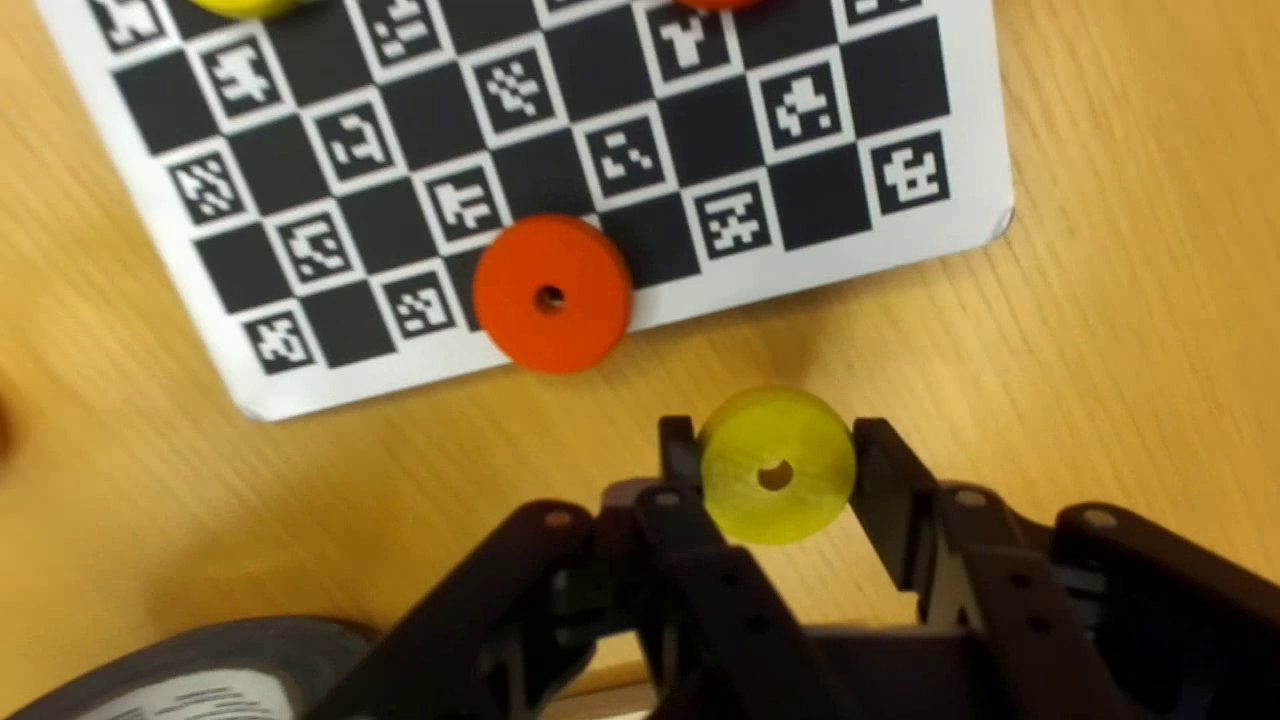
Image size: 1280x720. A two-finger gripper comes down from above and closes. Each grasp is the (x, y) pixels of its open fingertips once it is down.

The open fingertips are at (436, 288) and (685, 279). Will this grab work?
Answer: Yes

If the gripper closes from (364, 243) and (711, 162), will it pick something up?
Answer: No

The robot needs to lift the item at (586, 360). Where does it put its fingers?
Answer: [[458, 209], [655, 365]]

